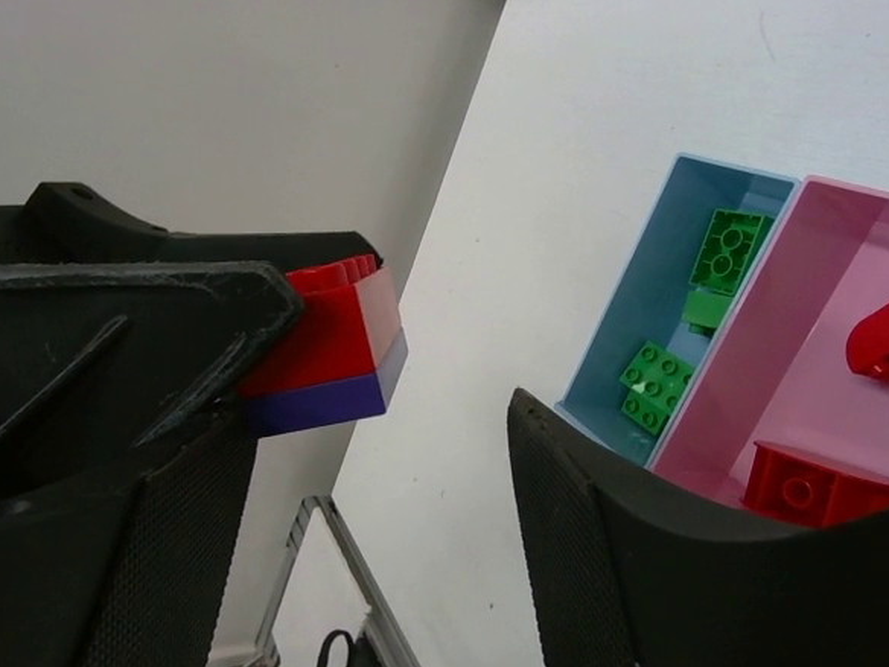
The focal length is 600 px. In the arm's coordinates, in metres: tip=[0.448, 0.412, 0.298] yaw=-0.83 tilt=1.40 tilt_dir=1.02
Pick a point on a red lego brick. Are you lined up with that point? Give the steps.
Red lego brick: pixel (349, 326)
Spot straight below the gripper: (383, 402)
Error right in the image ≈ 0.022 m (measured parallel to the ground, though from here the point appears left of the landing spot)
Error up in the image ≈ 0.009 m
Image right, in the arm's axes = (cos(yaw), sin(yaw)) = (cos(-0.83), sin(-0.83)) = (0.675, -0.738)
Image up, in the arm's axes = (-sin(yaw), cos(yaw)) = (0.738, 0.675)
Move = error right * image right + error up * image up = 0.022 * (0.675, -0.738) + 0.009 * (0.738, 0.675) = (0.021, -0.010) m
Goal = tip + move = (0.448, 0.412) + (0.021, -0.010) = (0.469, 0.402) m
Distance to move = sqrt(0.021^2 + (-0.010)^2) = 0.023 m
Lined up (within 0.02 m)? 0.023 >= 0.02, so no
